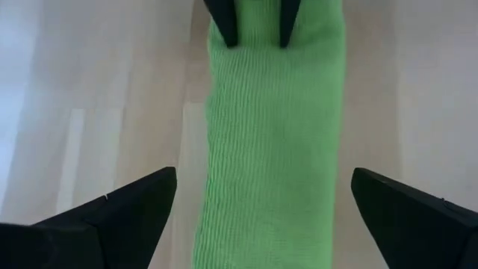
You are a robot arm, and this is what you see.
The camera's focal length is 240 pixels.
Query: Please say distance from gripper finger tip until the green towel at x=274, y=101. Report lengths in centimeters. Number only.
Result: 5.4
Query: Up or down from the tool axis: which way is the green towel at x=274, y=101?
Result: up
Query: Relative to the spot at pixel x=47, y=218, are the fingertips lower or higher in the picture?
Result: higher
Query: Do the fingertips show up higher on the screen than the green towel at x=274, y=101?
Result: no
